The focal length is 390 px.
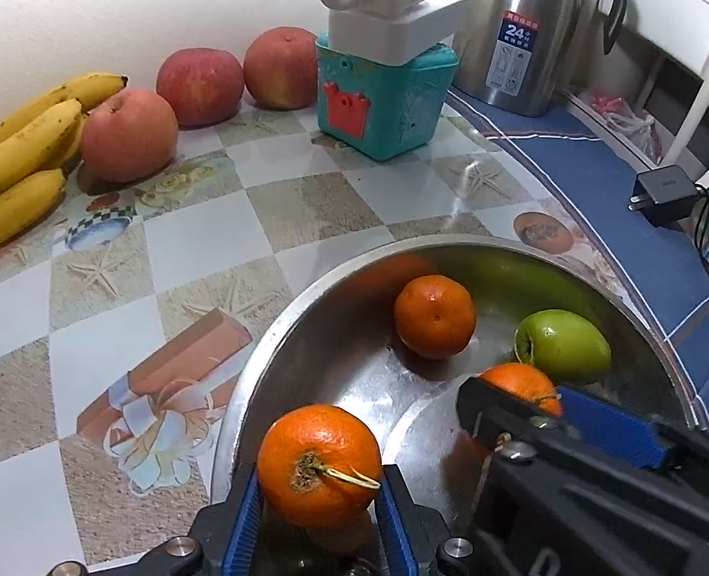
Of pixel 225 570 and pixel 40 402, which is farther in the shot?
pixel 40 402

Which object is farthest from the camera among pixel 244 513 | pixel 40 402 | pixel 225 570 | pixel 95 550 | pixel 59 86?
pixel 59 86

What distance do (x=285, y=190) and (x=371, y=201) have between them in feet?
0.175

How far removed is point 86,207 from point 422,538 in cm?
28.0

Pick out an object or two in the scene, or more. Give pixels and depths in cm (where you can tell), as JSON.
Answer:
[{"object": "steel kettle", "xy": [523, 21]}, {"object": "steel bowl", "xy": [245, 407], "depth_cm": 12.3}, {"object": "charger", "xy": [666, 195]}]

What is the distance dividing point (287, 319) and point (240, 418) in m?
0.042

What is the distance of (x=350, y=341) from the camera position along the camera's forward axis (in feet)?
0.550

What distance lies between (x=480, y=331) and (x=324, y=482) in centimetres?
12.9

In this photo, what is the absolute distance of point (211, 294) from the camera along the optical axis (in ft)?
0.612

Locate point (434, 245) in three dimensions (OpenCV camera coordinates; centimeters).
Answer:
(3.7, -2.1, 18.0)

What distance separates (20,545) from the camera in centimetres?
9.7

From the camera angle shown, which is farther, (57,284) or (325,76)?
(325,76)

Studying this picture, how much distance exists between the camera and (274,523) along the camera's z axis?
0.381ft

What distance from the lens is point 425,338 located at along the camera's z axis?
161 millimetres

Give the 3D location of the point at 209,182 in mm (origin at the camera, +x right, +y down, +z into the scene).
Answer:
(-93, -74, 240)

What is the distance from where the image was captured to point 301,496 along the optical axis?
0.087 m

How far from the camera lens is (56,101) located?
214mm

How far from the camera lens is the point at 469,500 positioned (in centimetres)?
14.1
